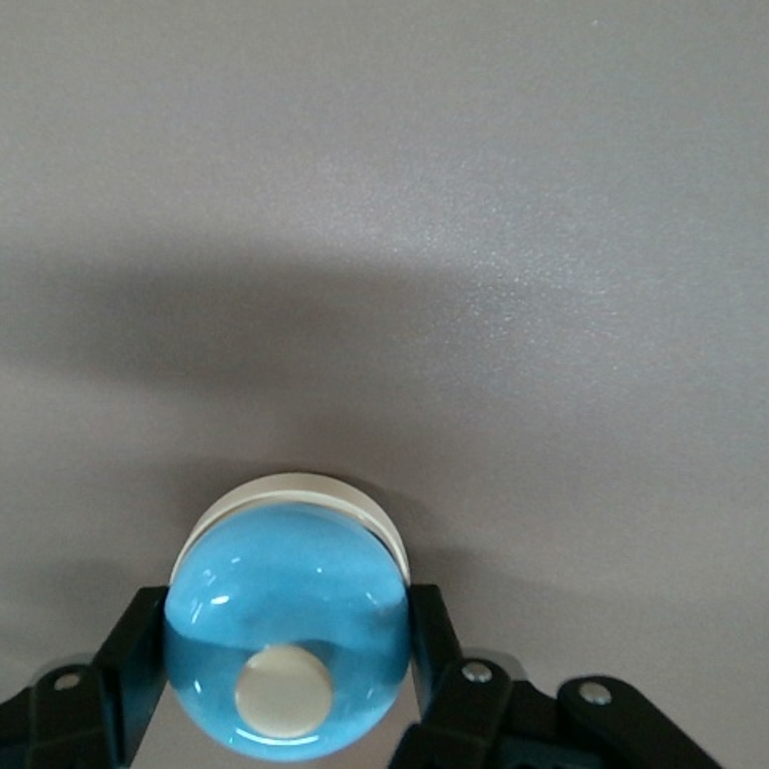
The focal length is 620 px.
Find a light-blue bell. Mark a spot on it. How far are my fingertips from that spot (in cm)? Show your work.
Where the fingertips would meet: pixel (288, 612), depth ≈ 16.4 cm
Light-blue bell: pixel (287, 625), depth ≈ 12.5 cm
Ahead = object depth - fingertip depth = 12.5 - 16.4 = -3.9 cm
Right of the fingertips ≈ 0.2 cm
Down from the fingertips ≈ -1.1 cm
Distance = √(ahead² + right² + down²) = √((-3.9)² + 0.2² + (-1.1)²) = 4.1 cm
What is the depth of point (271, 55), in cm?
14.9
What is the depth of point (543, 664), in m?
0.167
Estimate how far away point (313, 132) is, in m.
0.151
